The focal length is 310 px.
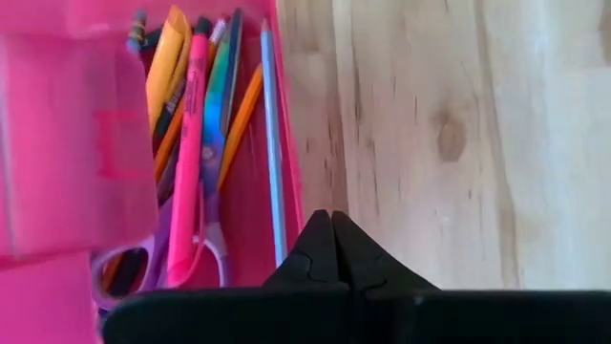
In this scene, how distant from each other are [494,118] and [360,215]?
106 millimetres

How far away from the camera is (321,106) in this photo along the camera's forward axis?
7.56 inches

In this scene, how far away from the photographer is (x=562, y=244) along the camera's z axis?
195mm

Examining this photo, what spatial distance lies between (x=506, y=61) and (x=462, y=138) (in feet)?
0.177

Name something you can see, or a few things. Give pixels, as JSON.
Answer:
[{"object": "school supplies", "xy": [196, 143]}]

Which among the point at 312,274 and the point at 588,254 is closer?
the point at 312,274

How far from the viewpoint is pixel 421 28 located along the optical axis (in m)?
0.195

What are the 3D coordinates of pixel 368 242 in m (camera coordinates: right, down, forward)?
(0.016, 0.017, 0.080)

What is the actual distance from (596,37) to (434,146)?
4.75 inches

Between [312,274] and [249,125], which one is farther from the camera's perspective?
[249,125]

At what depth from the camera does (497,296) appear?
0.116 feet

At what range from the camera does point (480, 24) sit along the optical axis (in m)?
0.195

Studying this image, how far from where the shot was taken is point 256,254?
6.79 inches

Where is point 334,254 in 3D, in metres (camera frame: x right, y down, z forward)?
(0.006, 0.019, 0.073)

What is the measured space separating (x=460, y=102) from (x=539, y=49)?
6.0cm

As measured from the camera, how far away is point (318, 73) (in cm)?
19.2

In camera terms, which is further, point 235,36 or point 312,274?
point 235,36

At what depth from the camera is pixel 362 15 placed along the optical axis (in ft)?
0.642
